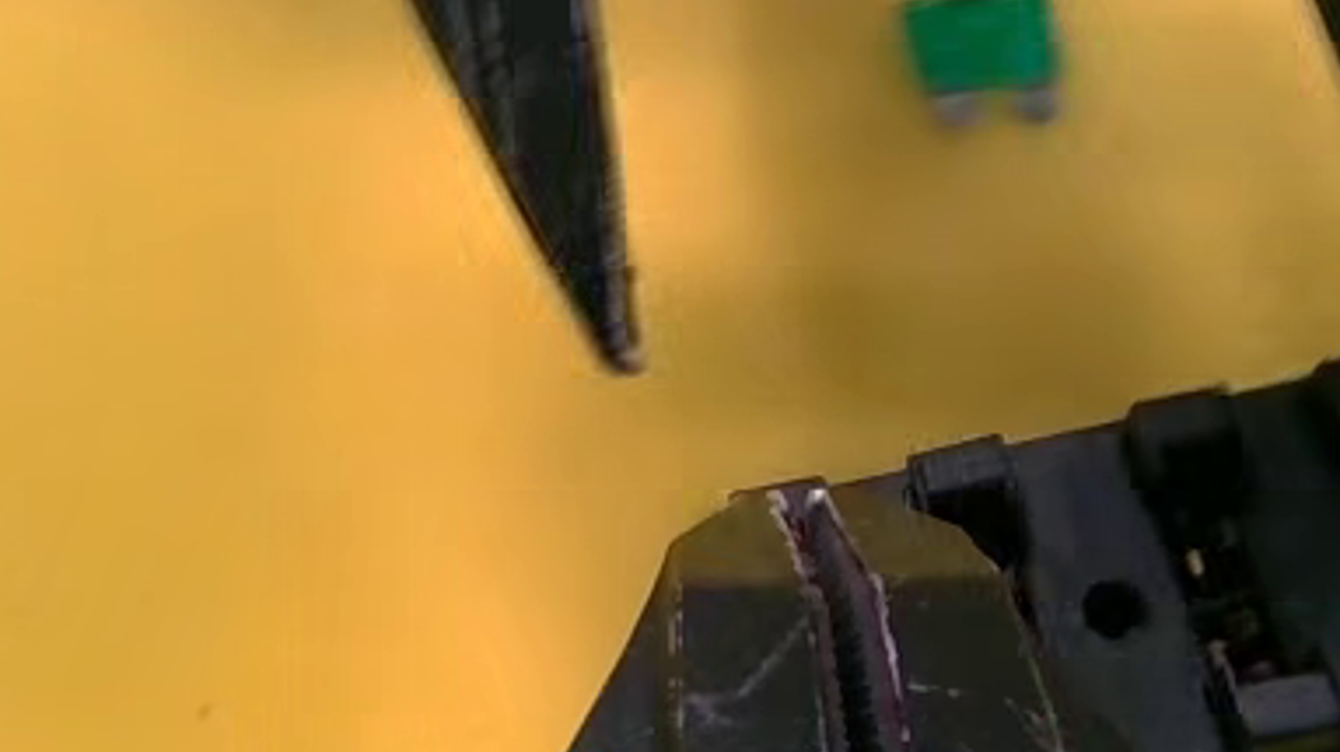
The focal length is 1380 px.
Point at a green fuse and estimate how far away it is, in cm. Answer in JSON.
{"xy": [981, 47], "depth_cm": 16.2}
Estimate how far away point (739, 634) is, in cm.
7.3
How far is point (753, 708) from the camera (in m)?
0.068
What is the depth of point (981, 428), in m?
0.138
